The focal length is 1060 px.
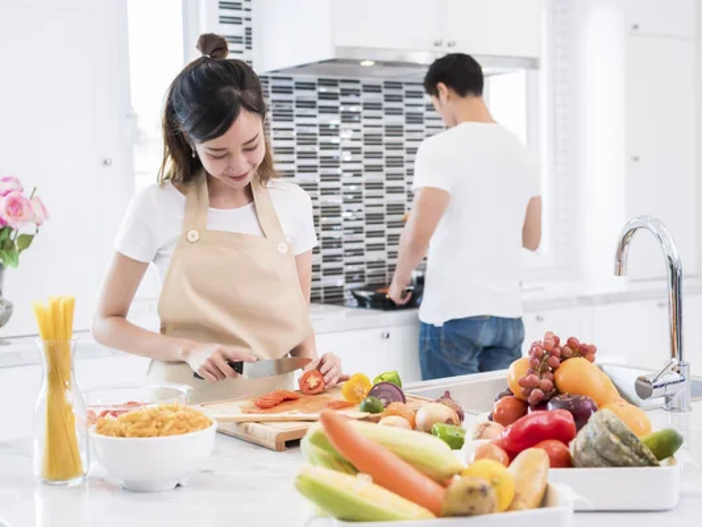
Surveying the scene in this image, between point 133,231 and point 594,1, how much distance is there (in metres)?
3.27

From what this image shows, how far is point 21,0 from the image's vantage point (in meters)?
3.53

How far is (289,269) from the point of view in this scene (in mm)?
2459

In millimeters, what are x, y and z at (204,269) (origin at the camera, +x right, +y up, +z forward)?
(-327, -13, 2378)

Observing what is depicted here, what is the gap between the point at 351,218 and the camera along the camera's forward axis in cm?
453

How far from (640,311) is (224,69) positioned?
2838 millimetres

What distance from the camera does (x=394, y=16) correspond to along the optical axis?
3.97 meters

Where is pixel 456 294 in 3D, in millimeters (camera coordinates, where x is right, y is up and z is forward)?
(352, -103, 3550)

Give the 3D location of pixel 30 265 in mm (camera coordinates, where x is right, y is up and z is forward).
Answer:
(-1076, -7, 3578)

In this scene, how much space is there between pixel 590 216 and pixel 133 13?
2389 millimetres

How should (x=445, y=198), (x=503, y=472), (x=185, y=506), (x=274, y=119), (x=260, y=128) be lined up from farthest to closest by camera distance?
(x=274, y=119), (x=445, y=198), (x=260, y=128), (x=185, y=506), (x=503, y=472)

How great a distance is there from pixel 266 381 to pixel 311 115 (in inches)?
85.7

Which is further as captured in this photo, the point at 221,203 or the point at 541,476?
the point at 221,203

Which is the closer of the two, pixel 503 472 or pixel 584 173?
pixel 503 472

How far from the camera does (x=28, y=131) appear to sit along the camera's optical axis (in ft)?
11.7

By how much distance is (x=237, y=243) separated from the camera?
2.40 meters

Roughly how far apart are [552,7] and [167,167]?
10.1 feet

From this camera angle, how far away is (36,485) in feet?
5.44

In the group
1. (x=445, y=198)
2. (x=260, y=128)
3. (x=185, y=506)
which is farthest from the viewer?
(x=445, y=198)

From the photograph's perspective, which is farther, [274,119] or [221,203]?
[274,119]

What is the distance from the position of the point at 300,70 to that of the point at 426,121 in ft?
2.58

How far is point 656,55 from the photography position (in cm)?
497

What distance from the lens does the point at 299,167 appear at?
436cm
